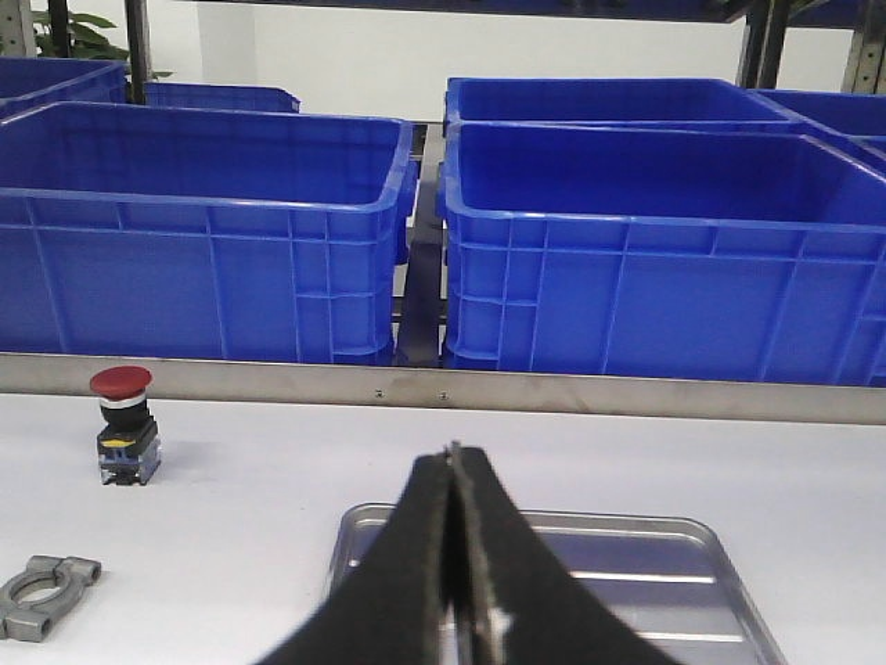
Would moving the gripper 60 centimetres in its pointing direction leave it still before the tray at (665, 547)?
nope
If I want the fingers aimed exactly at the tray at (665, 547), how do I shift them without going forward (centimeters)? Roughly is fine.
right: 14 centimetres / down: 21 centimetres
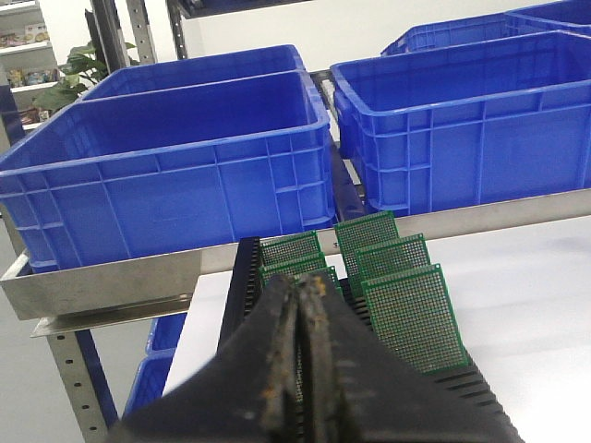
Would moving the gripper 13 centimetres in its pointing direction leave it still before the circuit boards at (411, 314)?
yep
